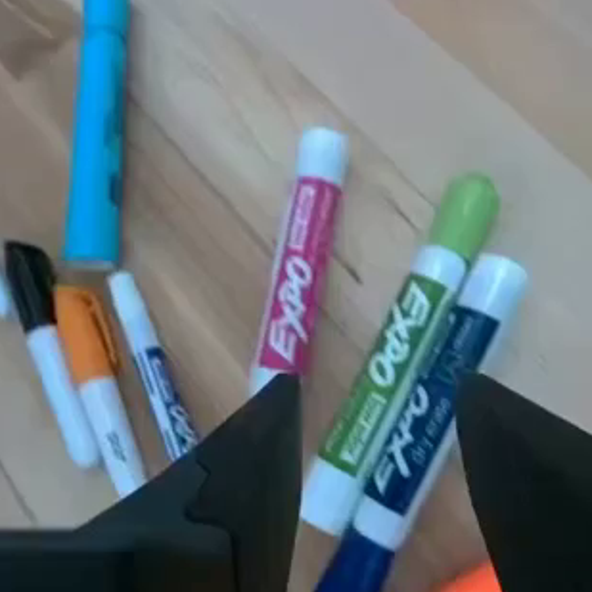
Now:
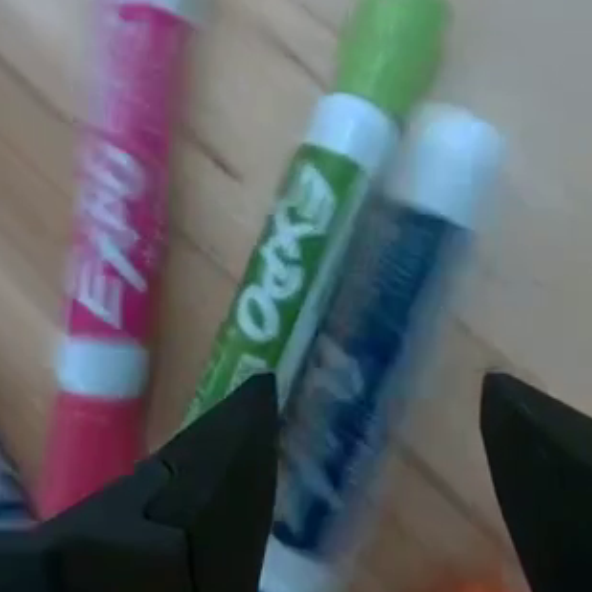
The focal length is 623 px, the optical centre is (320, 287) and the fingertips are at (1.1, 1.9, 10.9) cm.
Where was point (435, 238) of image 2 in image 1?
[483, 328]
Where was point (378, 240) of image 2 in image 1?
[450, 328]
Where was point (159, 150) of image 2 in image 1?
[320, 261]
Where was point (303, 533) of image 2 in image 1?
[386, 494]
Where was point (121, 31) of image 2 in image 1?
[306, 193]
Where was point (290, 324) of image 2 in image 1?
[400, 377]
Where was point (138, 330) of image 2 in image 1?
[301, 366]
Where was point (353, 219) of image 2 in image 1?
[439, 317]
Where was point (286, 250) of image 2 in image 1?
[400, 333]
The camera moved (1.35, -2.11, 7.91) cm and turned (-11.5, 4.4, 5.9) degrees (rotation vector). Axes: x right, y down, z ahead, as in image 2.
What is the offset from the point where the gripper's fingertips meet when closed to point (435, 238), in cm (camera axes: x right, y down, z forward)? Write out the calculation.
In image 1: (483, 328)
Lens distortion: small
With the camera's turn undone = (483, 328) rotated by (11.5, -4.4, -5.9) degrees = (431, 188)
Parallax in y = 188 - 238 = -50 px
Pixels from centre = 188 - 287 = -99 px
Depth = (focal length * move down - pixels from centre * move ahead) / parallax = (623 * (-2.11) - (-99) * 7.91) / (-50) = (-1314.53 - (-783.09)) / (-50) = -531.44 / (-50) = 10.6 cm
Right of the camera = (x - centre x) * depth / focal length = (435 - 320) * 10.6 / 623 = 2.0 cm
Down from the camera = (y - centre y) * depth / focal length = (238 - 287) * 10.6 / 623 = -0.8 cm
From the fingertips = (right, down, depth) - fingertips = (2.0, -0.8, 10.6) - (1.1, 1.9, 10.9) = (0.9, -2.7, -0.3) cm
If I closed now, would that point be between the fingertips? no
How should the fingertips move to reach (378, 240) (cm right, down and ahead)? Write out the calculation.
In image 1: (450, 328)
Lens distortion: small
With the camera's turn undone = (450, 328) rotated by (11.5, -4.4, -5.9) degrees = (399, 192)
Parallax in y = 192 - 240 = -48 px
Pixels from centre = 192 - 287 = -95 px
Depth = (focal length * move down - pixels from centre * move ahead) / parallax = (623 * (-2.11) - (-95) * 7.91) / (-48) = (-1314.53 - (-751.45)) / (-48) = -563.08 / (-48) = 11.7 cm
Right of the camera = (x - centre x) * depth / focal length = (378 - 320) * 11.7 / 623 = 1.1 cm
Down from the camera = (y - centre y) * depth / focal length = (240 - 287) * 11.7 / 623 = -0.9 cm
From the fingertips = (right, down, depth) - fingertips = (1.1, -0.9, 11.7) - (1.1, 1.9, 10.9) = (0.0, -2.8, 0.8) cm
If I closed now, would that point be between the fingertips? no
